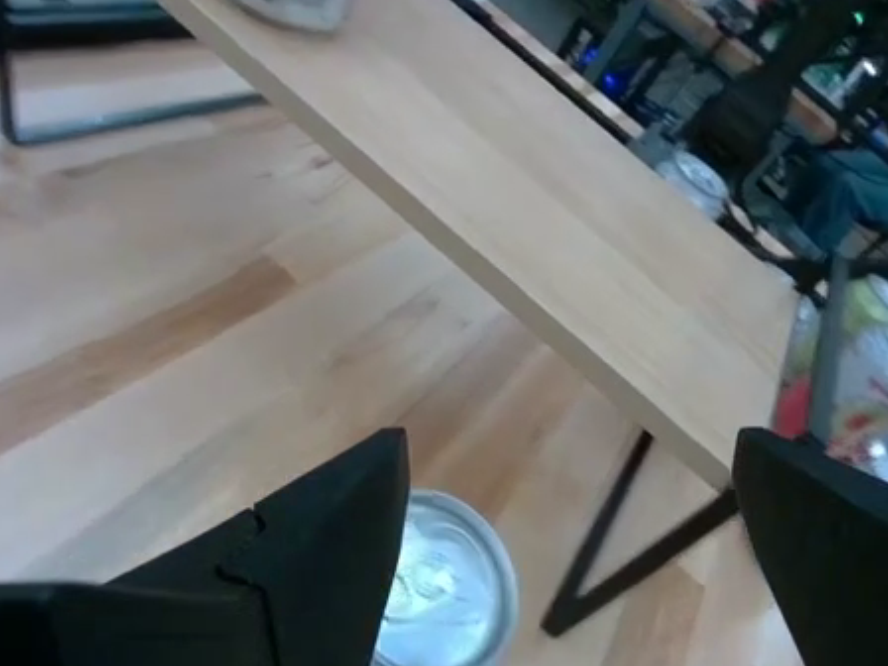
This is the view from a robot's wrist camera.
Operator: How much should the hand move in the plane normal to the approach direction to point right at the can at (452,613)?
Robot: Left 2.6 cm, down 7.1 cm
Operator: What is the distance between the camera and the can at (452,613)?
Robot: 17.0 cm
